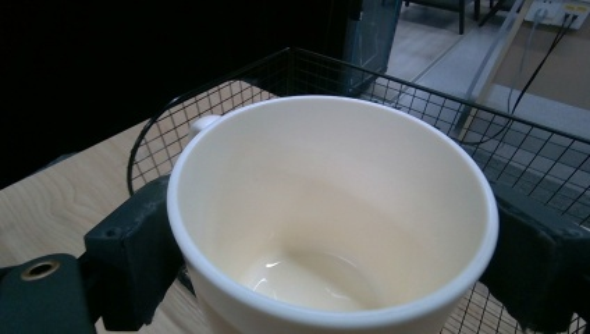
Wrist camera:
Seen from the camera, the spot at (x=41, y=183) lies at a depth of 390 millimeters.
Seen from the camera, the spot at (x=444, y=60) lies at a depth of 2184 millimeters.
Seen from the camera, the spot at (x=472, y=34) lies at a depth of 2599 millimeters.
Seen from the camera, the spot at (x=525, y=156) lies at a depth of 1396 millimeters.
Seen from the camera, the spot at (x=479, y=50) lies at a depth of 2331 millimeters.
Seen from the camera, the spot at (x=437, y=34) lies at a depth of 2591 millimeters.
